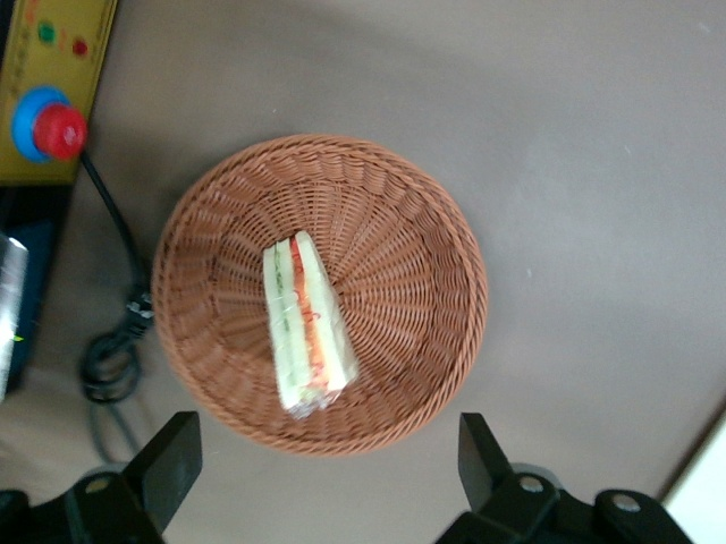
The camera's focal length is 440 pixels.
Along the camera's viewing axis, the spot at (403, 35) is 38.2 cm out.
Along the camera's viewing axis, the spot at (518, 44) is 38.1 cm out.
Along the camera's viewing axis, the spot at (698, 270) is 42.3 cm out.
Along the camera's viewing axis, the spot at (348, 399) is 44.4 cm out.
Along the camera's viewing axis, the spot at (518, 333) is 44.1 cm out.
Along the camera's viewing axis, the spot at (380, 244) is 40.7 cm out.
